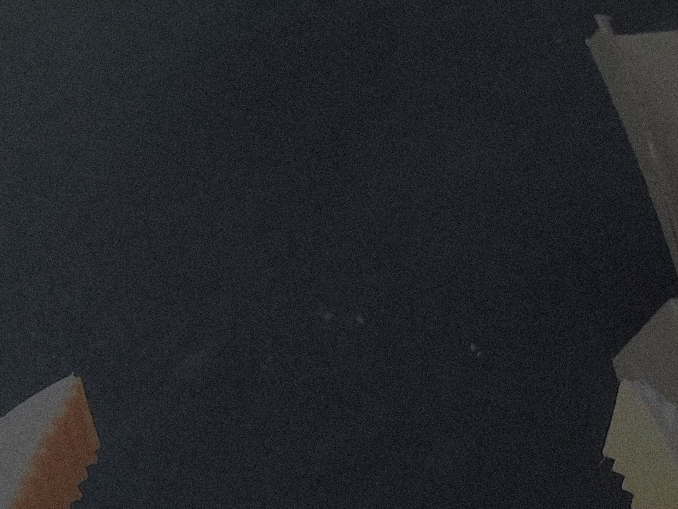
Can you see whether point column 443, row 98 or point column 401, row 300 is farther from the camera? Point column 443, row 98.
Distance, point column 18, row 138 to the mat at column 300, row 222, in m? About 0.22 metres.
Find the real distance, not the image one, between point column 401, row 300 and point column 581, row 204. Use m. About 0.12 metres.
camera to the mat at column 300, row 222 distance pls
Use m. About 0.38 metres.
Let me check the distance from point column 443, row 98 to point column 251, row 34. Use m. About 0.14 metres.
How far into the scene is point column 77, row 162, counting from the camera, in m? About 0.41 metres.
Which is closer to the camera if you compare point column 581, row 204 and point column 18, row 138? Point column 581, row 204.
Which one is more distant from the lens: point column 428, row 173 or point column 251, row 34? Point column 251, row 34.
